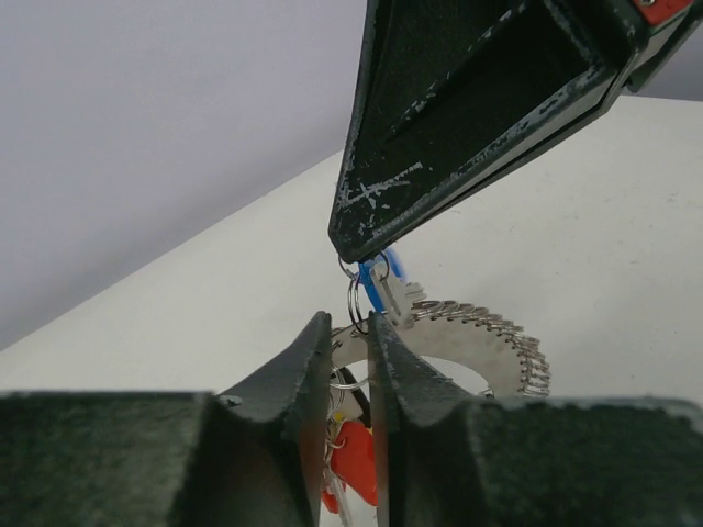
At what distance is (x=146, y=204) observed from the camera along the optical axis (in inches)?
23.02

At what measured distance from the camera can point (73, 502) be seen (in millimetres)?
30

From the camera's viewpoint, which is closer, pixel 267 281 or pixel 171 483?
pixel 171 483

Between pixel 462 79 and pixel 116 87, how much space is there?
0.544m

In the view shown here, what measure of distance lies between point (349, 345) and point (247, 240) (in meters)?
0.414

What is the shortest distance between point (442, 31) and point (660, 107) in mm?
523

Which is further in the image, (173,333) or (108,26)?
(108,26)

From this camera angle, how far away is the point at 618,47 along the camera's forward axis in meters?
0.082

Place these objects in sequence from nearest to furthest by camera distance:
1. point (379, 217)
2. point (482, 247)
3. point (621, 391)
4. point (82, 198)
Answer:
point (379, 217), point (621, 391), point (482, 247), point (82, 198)

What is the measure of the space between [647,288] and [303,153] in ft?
1.654

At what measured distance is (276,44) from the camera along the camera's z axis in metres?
0.592

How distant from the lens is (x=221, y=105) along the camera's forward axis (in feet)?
1.920

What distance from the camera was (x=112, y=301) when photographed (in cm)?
54.0

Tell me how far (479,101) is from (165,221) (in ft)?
1.909

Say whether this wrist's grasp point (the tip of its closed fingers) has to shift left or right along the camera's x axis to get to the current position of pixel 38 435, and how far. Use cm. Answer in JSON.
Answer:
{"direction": "left", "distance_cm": 2.4}

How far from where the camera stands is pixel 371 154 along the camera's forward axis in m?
0.121

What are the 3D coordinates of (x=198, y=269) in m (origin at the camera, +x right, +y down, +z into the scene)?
(-0.190, 0.002, 0.533)

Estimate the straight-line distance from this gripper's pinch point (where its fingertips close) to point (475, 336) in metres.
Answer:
0.048

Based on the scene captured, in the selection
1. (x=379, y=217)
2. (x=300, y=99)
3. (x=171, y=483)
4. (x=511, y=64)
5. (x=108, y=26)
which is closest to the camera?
(x=171, y=483)

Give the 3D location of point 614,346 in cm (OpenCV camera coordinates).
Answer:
(17.5, 5.2, 28.5)

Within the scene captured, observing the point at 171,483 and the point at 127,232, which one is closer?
the point at 171,483

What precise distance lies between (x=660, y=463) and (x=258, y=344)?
0.385 metres

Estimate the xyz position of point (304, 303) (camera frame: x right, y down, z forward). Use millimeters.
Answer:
(-46, 35, 420)

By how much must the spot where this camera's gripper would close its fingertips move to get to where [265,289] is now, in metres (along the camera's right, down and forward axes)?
(-0.092, 0.005, 0.310)

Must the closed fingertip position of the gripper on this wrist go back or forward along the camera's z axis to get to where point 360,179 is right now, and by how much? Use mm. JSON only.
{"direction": "back", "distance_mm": 26}

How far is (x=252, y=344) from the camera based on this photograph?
399 millimetres

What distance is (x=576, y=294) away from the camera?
1.071 feet
